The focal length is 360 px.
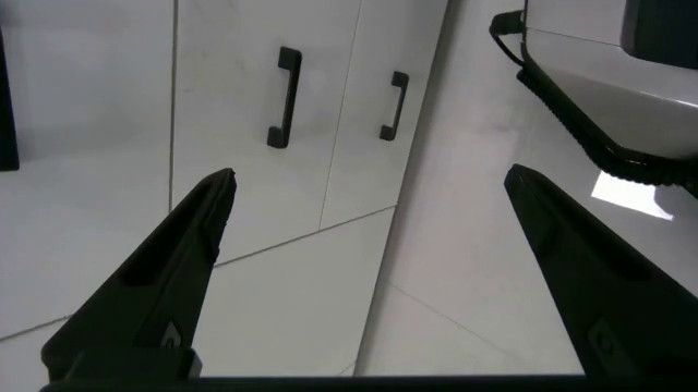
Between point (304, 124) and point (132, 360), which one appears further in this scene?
point (304, 124)

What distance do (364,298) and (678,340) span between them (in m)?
0.591

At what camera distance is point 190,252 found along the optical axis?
8.6 centimetres

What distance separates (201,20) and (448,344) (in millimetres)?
715

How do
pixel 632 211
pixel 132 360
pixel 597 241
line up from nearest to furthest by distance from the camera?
pixel 132 360 < pixel 597 241 < pixel 632 211

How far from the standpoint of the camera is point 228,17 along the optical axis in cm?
30.0

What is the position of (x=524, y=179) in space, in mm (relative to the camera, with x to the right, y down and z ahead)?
(57, -8, 115)

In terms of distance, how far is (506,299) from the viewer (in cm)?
66.3

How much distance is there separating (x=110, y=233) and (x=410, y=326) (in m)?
0.647

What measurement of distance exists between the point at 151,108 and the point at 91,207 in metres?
0.089

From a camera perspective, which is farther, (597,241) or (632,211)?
(632,211)

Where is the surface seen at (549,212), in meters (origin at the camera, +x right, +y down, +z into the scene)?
(0.058, 0.003, 0.102)

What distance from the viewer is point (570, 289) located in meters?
0.094

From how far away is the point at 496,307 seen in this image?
0.675 metres

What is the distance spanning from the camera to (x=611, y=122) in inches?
15.46

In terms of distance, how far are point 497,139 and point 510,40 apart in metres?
0.159

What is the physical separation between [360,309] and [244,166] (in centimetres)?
37.9

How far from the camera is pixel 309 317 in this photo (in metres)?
0.535

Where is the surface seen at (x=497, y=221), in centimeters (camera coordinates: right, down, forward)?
(27.0, 3.2, 64.5)

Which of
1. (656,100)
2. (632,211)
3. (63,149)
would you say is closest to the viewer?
(63,149)

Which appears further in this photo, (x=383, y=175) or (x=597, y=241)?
(x=383, y=175)

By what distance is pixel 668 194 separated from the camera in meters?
0.507

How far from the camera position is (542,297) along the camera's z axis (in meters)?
0.628
